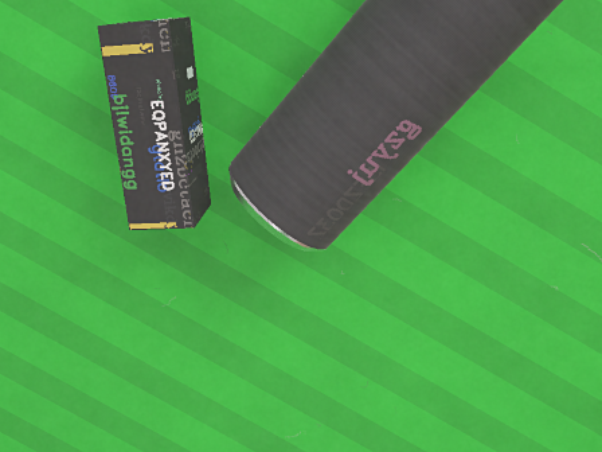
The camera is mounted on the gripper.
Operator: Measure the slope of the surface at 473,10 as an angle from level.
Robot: approximately 5 degrees
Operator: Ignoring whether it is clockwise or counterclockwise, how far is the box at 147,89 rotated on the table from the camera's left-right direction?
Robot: approximately 86 degrees
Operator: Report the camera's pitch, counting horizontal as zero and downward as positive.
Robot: approximately 71 degrees
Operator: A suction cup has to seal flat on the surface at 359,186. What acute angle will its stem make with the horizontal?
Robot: approximately 54 degrees
